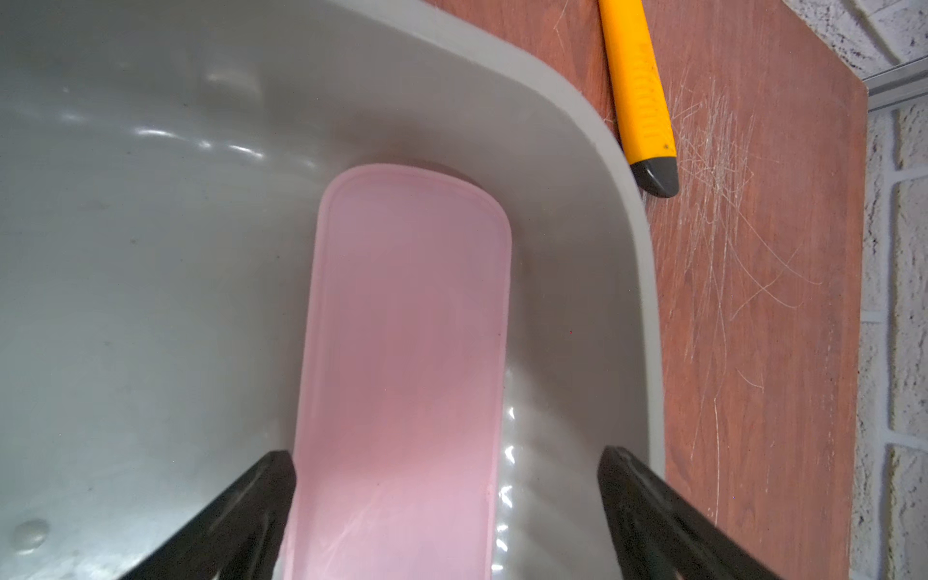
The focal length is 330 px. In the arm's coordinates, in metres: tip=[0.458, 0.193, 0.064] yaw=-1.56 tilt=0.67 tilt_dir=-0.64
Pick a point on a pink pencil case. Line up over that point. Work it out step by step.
Pink pencil case: at (401, 352)
Where the gripper would land: (416, 431)
Offset right in the image: about -0.007 m
Offset up in the image: about 0.028 m
Image right, in the arm's axes = (cos(yaw), sin(yaw)) = (cos(-1.56), sin(-1.56)) = (0.011, -1.000)
Image up, in the arm's axes = (-sin(yaw), cos(yaw)) = (1.000, 0.011)
Move = offset right * image right + offset up * image up = -0.007 * (0.011, -1.000) + 0.028 * (1.000, 0.011) = (0.028, 0.007) m
New position = tip + move = (0.458, 0.193) + (0.028, 0.007) = (0.486, 0.200) m
Distance to move = sqrt(0.028^2 + 0.007^2) = 0.029 m
Already lined up (within 0.02 m)? 0.029 >= 0.02, so no
